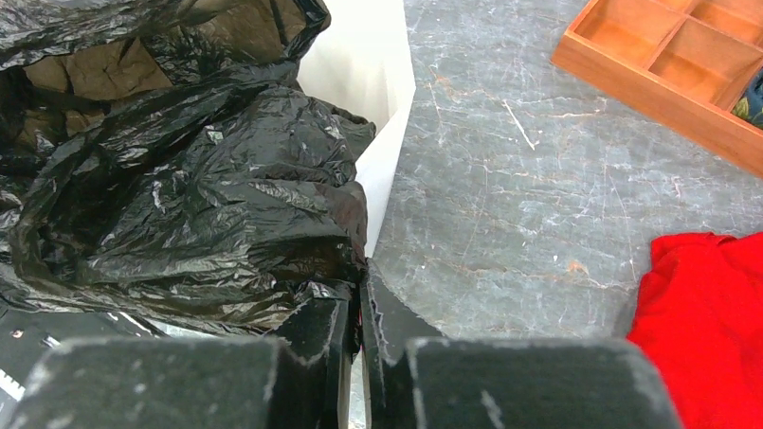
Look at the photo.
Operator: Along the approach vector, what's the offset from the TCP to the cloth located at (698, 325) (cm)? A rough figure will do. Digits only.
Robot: 7
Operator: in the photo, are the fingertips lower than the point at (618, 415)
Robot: no
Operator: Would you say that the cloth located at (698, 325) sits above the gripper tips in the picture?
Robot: no
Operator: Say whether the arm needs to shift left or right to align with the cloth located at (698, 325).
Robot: right
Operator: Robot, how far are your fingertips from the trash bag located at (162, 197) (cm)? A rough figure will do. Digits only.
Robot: 7
